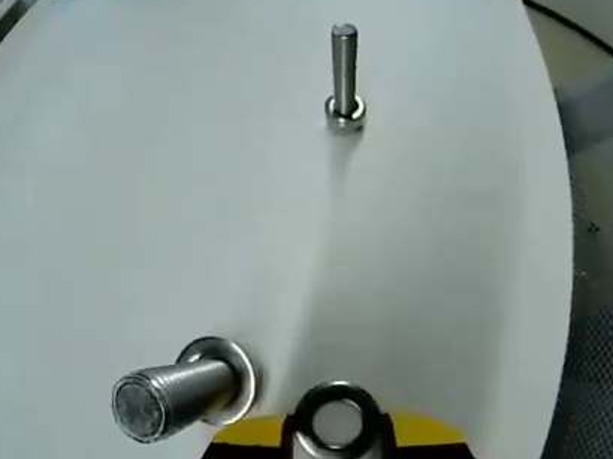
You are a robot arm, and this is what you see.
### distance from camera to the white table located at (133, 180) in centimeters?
about 16.5 cm

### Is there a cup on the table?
No, there isn't.

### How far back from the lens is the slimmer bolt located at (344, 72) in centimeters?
about 11.9 cm

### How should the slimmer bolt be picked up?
Grip it gently around its upright shaft and lift straight up so it doesn't tip over.

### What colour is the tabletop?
The tabletop is white.

